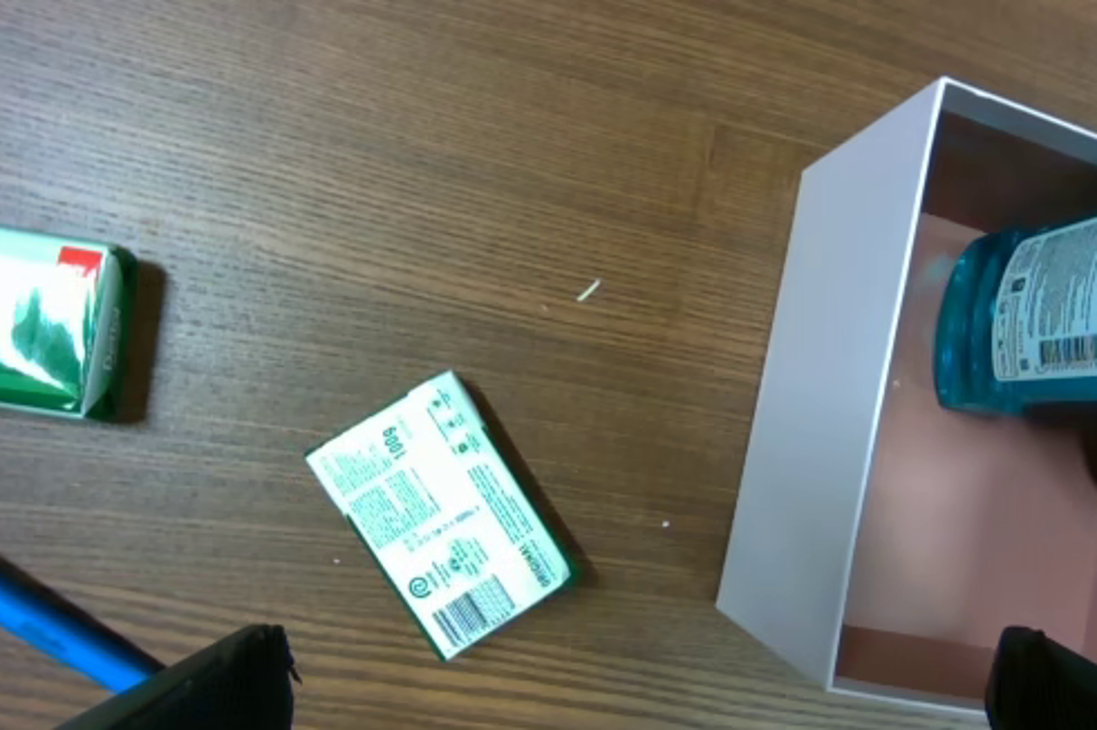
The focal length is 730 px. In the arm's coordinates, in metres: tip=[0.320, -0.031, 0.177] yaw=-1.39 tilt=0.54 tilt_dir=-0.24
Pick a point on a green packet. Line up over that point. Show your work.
Green packet: pixel (27, 292)
Going straight down, the gripper lands at: (530, 514)
Offset right in the image ≈ -0.153 m
Offset up in the image ≈ 0.071 m
Image right, in the arm's axes = (cos(yaw), sin(yaw)) = (cos(-1.39), sin(-1.39)) = (0.180, -0.984)
Image up, in the arm's axes = (-sin(yaw), cos(yaw)) = (0.984, 0.180)
Move = offset right · image right + offset up · image up = -0.153 · (0.180, -0.984) + 0.071 · (0.984, 0.180) = (0.042, 0.163) m
Goal = tip + move = (0.320, -0.031) + (0.042, 0.163) = (0.362, 0.132) m
Length of the move = √(0.042² + 0.163²) = 0.168 m
Lined up to begin with (within 0.02 m)? 0.168 ≥ 0.02, so no
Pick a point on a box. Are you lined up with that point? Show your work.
Box: pixel (934, 529)
Going straight down, the gripper lands at: (530, 514)
Offset right in the image ≈ 0.181 m
Offset up in the image ≈ -0.014 m
Image right, in the arm's axes = (cos(yaw), sin(yaw)) = (cos(-1.39), sin(-1.39)) = (0.180, -0.984)
Image up, in the arm's axes = (-sin(yaw), cos(yaw)) = (0.984, 0.180)
Move = offset right · image right + offset up · image up = 0.181 · (0.180, -0.984) + (-0.014) · (0.984, 0.180) = (0.019, -0.181) m
Goal = tip + move = (0.320, -0.031) + (0.019, -0.181) = (0.339, -0.212) m
Length of the move = √(0.019² + (-0.181)²) = 0.182 m
Lined up (within 0.02 m)? 0.182 ≥ 0.02, so no
